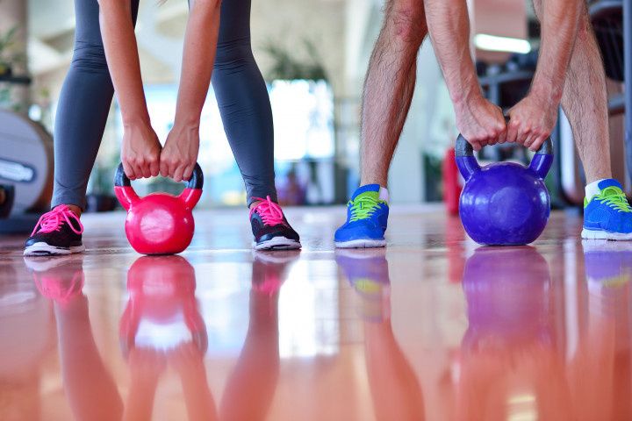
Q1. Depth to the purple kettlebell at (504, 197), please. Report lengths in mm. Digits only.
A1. 1986

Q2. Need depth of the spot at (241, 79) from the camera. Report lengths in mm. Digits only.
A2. 2209

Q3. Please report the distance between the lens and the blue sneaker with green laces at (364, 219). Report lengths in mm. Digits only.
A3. 2142

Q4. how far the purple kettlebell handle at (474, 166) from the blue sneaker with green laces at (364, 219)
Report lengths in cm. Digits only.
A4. 25.3

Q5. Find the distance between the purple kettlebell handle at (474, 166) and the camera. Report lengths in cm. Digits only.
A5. 203.0

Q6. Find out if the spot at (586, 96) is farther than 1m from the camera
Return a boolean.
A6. true

